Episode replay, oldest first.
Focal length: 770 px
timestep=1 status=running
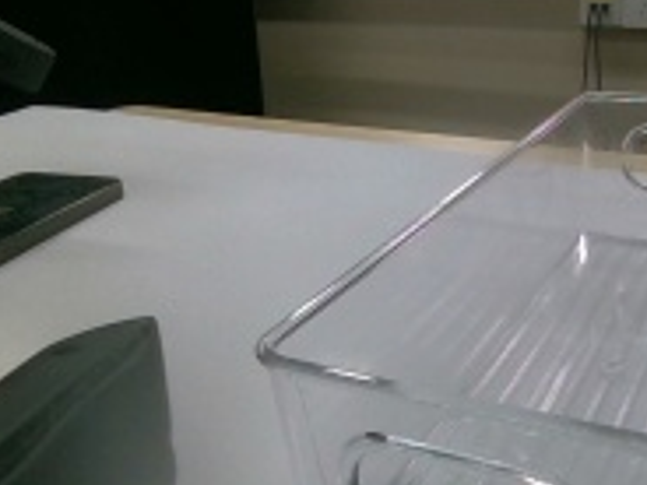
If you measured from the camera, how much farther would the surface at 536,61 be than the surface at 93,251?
1146 millimeters
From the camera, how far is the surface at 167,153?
591 millimeters
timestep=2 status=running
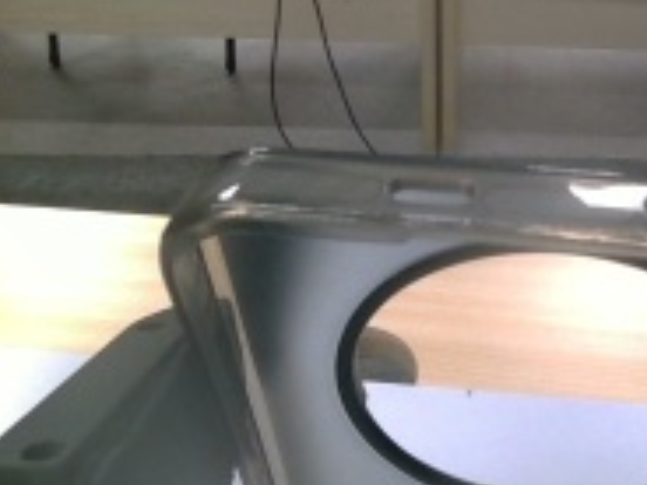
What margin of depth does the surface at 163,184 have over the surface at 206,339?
1523 millimeters
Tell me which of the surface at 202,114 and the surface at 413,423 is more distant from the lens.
the surface at 202,114
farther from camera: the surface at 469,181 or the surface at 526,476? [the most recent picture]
the surface at 526,476
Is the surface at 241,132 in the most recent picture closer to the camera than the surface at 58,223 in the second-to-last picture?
no
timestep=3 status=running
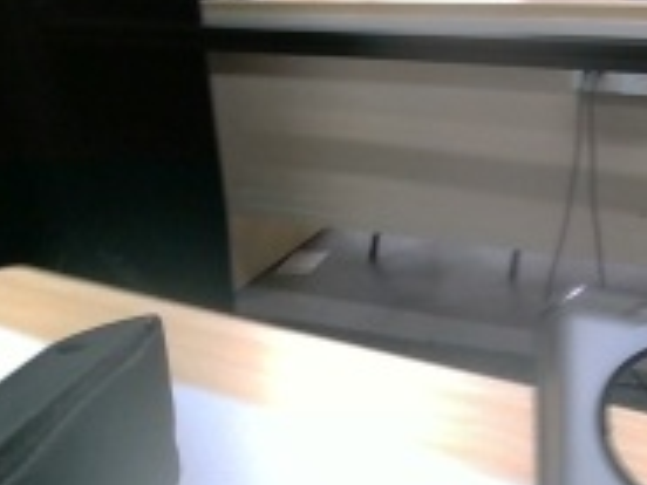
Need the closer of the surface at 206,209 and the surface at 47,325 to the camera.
the surface at 47,325
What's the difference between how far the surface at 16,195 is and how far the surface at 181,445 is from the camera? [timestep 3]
1196 millimeters
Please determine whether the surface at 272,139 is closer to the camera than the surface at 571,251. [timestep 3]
no
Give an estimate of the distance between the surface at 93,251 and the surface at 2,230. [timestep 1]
49 millimeters
